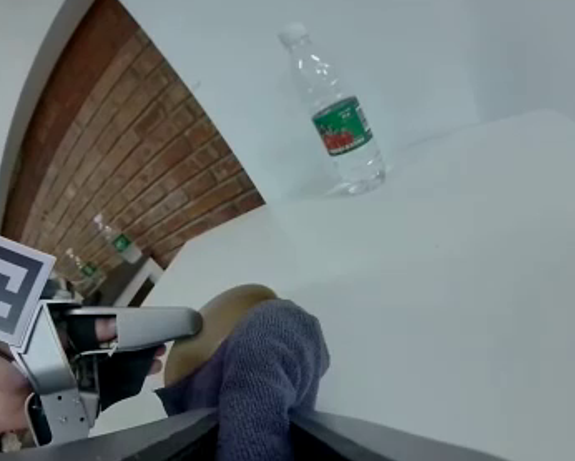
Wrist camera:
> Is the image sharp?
No, it looks somewhat soft and blurry.
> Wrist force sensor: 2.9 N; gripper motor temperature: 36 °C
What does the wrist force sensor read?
2.9 N
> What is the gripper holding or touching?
A dark cloth and a tan, rounded object
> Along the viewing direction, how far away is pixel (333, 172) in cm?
45.1 cm
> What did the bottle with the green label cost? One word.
Unknown
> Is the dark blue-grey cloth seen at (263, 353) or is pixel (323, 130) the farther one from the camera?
pixel (323, 130)
